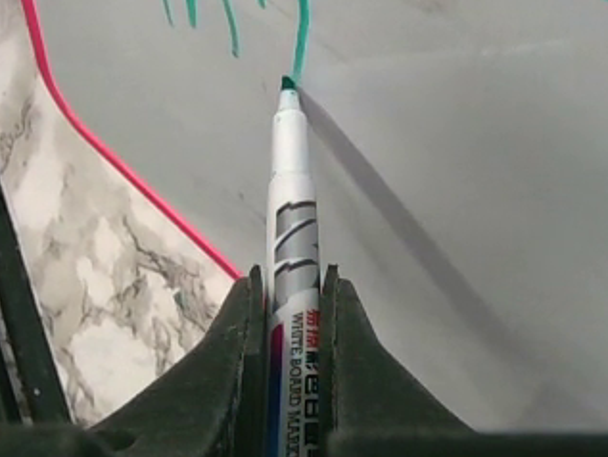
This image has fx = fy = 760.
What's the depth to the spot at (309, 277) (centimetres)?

13.5 centimetres.

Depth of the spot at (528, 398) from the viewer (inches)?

7.6 inches.

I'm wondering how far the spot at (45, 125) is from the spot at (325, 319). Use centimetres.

30.4 centimetres.

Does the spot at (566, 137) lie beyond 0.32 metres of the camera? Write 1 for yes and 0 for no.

0

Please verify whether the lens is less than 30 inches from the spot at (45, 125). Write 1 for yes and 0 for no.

1

